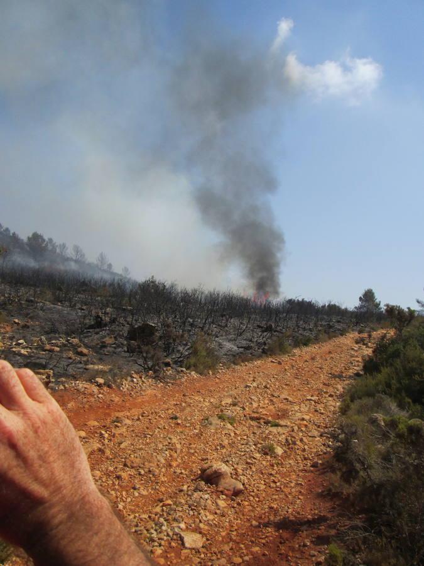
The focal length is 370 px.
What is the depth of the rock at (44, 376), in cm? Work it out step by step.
Endpoints: (33, 372), (52, 372)
Actual size ≈ 35.8 cm
Apparent size = 52 - 33 = 19 px
Depth = focal length · actual size / apparent size = 370 · 35.8 / 19 = 697.2 cm
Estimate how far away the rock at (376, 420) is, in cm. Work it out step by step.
Endpoints: (369, 417), (385, 425)
Actual size ≈ 25.1 cm
Apparent size = √((385 - 369)² + (425 - 417)²) = 18 px
Depth = focal length · actual size / apparent size = 370 · 25.1 / 18 = 515.9 cm
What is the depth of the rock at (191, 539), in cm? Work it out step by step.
Endpoints: (181, 540), (204, 540)
Actual size ≈ 20.7 cm
Apparent size = 204 - 181 = 23 px
Depth = focal length · actual size / apparent size = 370 · 20.7 / 23 = 333.0 cm
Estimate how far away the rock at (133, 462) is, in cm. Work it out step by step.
Endpoints: (124, 461), (142, 464)
Actual size ≈ 22.9 cm
Apparent size = √((142 - 124)² + (464 - 461)²) = 18 px
Depth = focal length · actual size / apparent size = 370 · 22.9 / 18 = 470.7 cm
